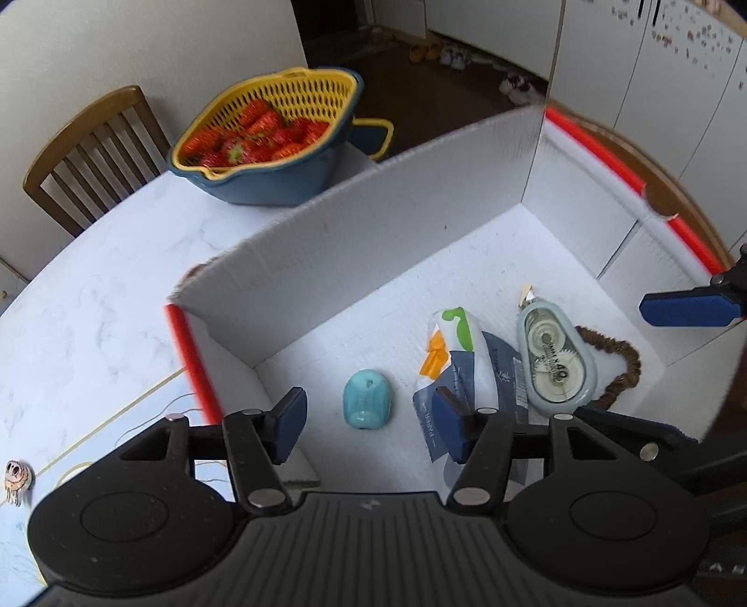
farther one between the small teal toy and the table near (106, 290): the table
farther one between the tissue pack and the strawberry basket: the strawberry basket
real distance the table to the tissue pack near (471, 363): 15 in
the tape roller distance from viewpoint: 8 in
